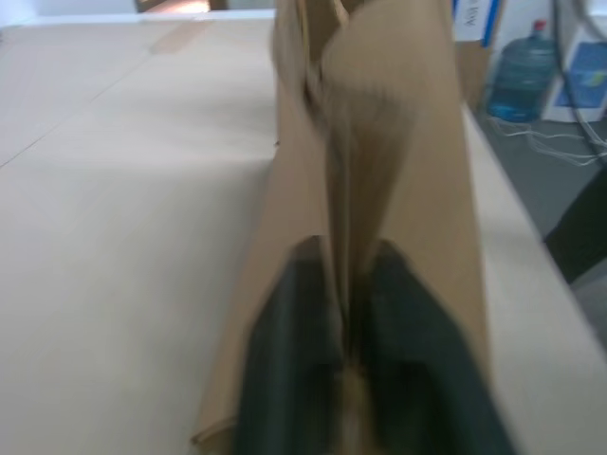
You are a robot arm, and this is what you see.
**Looking at this photo, what's the depth of the surface at column 575, row 341?**
6.2 inches.

**Which is the closer of the two, the surface at column 538, row 276 or the surface at column 494, row 191?**
The surface at column 538, row 276.

**Guess how far the surface at column 1, row 354 is from the lens.**
6.5 inches.

**Depth reading at the surface at column 231, row 190?**
9.9 inches.

